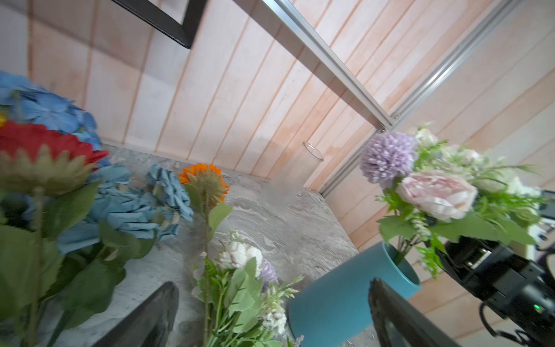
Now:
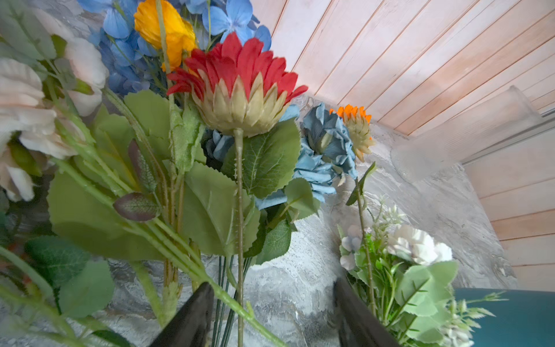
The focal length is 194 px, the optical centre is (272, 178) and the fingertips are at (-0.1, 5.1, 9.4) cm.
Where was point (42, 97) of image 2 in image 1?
out of view
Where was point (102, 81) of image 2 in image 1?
out of view
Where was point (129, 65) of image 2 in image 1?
out of view
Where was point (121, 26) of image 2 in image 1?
out of view
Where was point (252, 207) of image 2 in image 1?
[54, 253]
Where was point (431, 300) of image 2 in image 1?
[249, 294]
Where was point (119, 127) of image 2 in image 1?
out of view
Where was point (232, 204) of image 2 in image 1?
[29, 254]
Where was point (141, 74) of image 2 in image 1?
out of view
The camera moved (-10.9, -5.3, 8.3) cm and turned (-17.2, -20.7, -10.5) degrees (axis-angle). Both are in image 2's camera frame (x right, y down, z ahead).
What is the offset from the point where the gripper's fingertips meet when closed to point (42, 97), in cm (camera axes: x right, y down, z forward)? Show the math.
Same point in image 1: out of view, so can't triangulate
Depth ≈ 11.5 cm
Right of the camera ≈ -13.6 cm
Down from the camera ≈ -4.5 cm
Offset = (right, down, depth) − fingertips = (-13.6, -4.5, 11.5) − (-0.1, 5.1, 9.4) = (-13.5, -9.6, 2.1) cm
Between the fingers? no
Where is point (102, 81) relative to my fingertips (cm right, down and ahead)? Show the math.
Same point in image 1: out of view, so can't triangulate
Depth ≈ 16.1 cm
Right of the camera ≈ -14.0 cm
Down from the camera ≈ -7.5 cm
Offset = (right, down, depth) − fingertips = (-14.0, -7.5, 16.1) − (-0.1, 5.1, 9.4) = (-13.9, -12.6, 6.7) cm
Between the fingers? no
